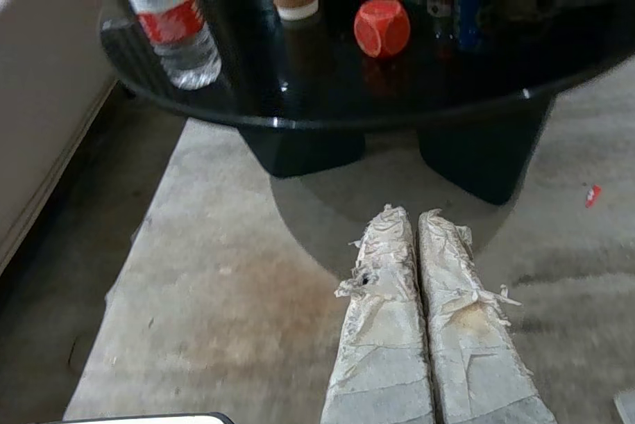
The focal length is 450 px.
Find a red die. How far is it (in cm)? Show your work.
Location: (377, 47)
Opposite edges: (354, 29), (409, 29)
Apparent span = 409 - 354 = 55 px
True span: about 6.6 cm
Depth = focal length * true span / apparent span = 450 * 6.6 / 55 = 54.0 cm
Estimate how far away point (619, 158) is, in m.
0.99
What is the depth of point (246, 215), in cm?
102.4
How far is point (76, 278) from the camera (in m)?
0.97
